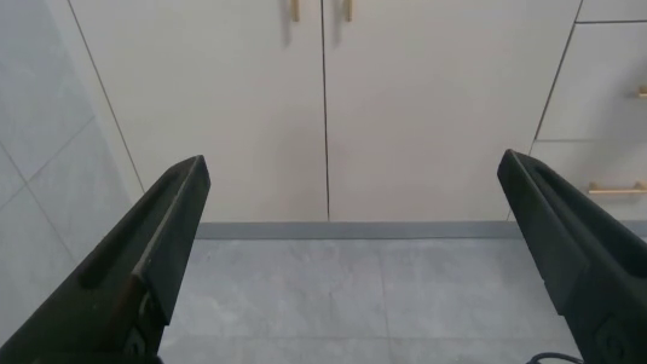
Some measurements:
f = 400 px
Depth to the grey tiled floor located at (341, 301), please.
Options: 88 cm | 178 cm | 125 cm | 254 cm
88 cm
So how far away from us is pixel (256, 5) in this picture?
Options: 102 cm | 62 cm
62 cm
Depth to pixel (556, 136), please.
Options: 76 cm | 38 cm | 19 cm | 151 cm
76 cm
